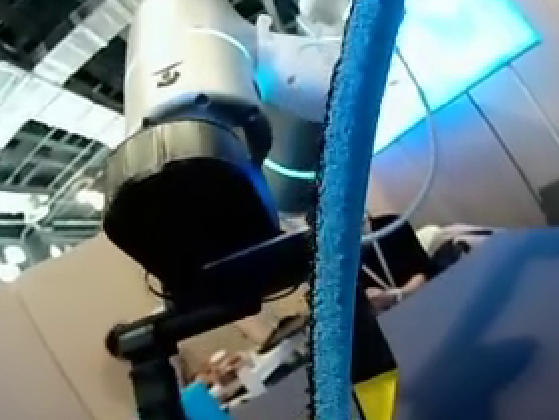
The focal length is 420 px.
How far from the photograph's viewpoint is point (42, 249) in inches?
251.46

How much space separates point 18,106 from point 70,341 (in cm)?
377.1

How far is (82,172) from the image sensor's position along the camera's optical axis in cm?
654.4

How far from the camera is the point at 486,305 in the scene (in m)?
0.535

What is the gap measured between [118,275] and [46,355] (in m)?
0.709

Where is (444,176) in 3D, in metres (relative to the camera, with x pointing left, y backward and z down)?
(-0.814, -1.983, -0.182)

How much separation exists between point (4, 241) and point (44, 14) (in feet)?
11.903

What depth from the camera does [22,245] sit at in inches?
239.49

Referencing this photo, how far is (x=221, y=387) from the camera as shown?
5.331 feet

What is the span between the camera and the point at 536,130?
5.733 feet

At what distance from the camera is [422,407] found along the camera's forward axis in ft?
1.288

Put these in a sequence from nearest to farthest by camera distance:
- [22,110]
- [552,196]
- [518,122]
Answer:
[552,196]
[518,122]
[22,110]

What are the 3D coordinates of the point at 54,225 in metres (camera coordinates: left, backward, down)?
(3.923, -6.590, 0.163)

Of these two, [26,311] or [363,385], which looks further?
[26,311]

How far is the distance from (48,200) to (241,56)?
7.327m

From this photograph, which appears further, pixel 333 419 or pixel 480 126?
pixel 480 126

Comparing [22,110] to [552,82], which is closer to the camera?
[552,82]

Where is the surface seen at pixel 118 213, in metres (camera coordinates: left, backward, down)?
(0.065, -0.162, 0.000)

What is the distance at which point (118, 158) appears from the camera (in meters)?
0.163

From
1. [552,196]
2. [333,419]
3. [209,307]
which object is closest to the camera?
[333,419]

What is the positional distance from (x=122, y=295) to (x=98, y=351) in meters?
0.398

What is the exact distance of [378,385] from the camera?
0.524ft

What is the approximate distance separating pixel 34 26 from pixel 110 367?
13.974 feet
